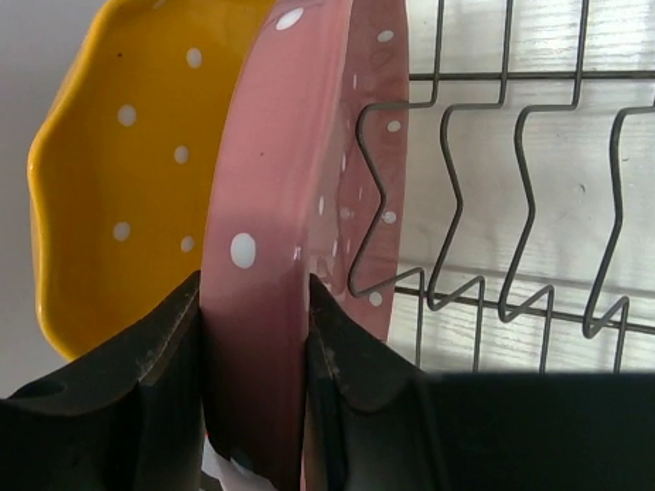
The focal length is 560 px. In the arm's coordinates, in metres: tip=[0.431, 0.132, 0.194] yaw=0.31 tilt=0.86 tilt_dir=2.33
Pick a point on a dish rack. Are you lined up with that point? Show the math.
Dish rack: pixel (567, 246)
Spot straight below the gripper: (375, 229)
Gap right in the picture ≈ 0.078 m
Gap up in the picture ≈ -0.012 m
Picture right, in the arm's axes = (cos(yaw), sin(yaw)) = (cos(0.31), sin(0.31)) = (0.952, 0.305)
Picture up, in the arm's axes = (-sin(yaw), cos(yaw)) = (-0.305, 0.952)
Move = gap right × picture right + gap up × picture up = 0.078 × (0.952, 0.305) + (-0.012) × (-0.305, 0.952) = (0.078, 0.012) m
New position = tip + move = (0.431, 0.132) + (0.078, 0.012) = (0.509, 0.144) m
Distance to move = √(0.078² + 0.012²) = 0.079 m
Lined up (within 0.02 m)? 0.079 ≥ 0.02, so no
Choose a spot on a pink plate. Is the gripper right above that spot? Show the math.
Pink plate: pixel (297, 204)
Spot straight below the gripper: (375, 229)
Gap right in the picture ≈ 0.028 m, ignoring height (the point only appears left of the landing spot because of the viewpoint)
Gap up in the picture ≈ 0.026 m
Picture right, in the arm's axes = (cos(yaw), sin(yaw)) = (cos(0.31), sin(0.31)) = (0.952, 0.305)
Picture up, in the arm's axes = (-sin(yaw), cos(yaw)) = (-0.305, 0.952)
Move = gap right × picture right + gap up × picture up = 0.028 × (0.952, 0.305) + 0.026 × (-0.305, 0.952) = (0.019, 0.033) m
New position = tip + move = (0.431, 0.132) + (0.019, 0.033) = (0.450, 0.165) m
Distance to move = √(0.019² + 0.033²) = 0.038 m
Lined up (within 0.02 m)? 0.038 ≥ 0.02, so no
